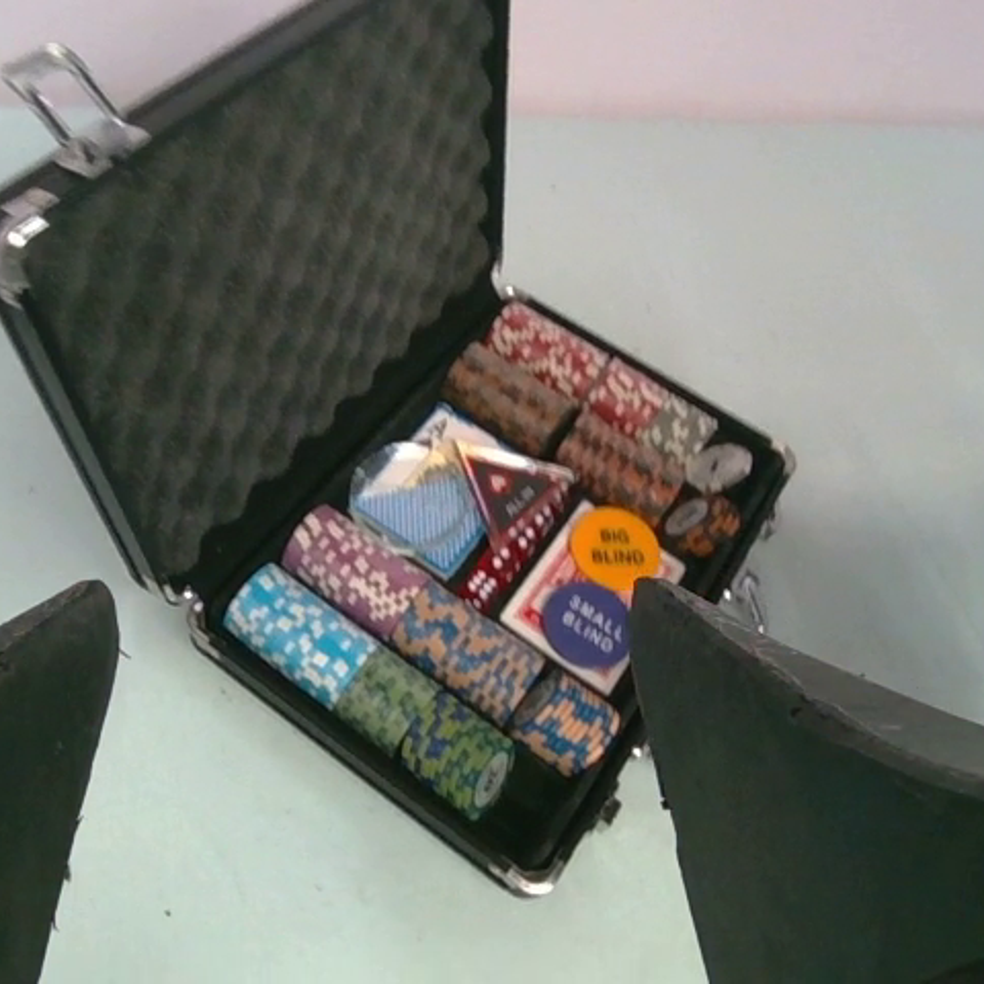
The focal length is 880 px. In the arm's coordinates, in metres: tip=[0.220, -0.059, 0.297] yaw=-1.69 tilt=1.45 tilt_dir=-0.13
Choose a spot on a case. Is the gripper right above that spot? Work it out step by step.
Case: pixel (238, 255)
Spot straight below the gripper: (315, 881)
Gap right in the image: about -0.045 m
Gap up in the image: about 0.212 m
Image right, in the arm's axes = (cos(yaw), sin(yaw)) = (cos(-1.69), sin(-1.69)) = (-0.119, -0.993)
Image up, in the arm's axes = (-sin(yaw), cos(yaw)) = (0.993, -0.119)
Move = gap right * image right + gap up * image up = -0.045 * (-0.119, -0.993) + 0.212 * (0.993, -0.119) = (0.216, 0.019) m
Goal = tip + move = (0.220, -0.059) + (0.216, 0.019) = (0.436, -0.040) m
Length of the move = sqrt(0.216^2 + 0.019^2) = 0.217 m
Lined up (within 0.02 m)? 0.217 >= 0.02, so no
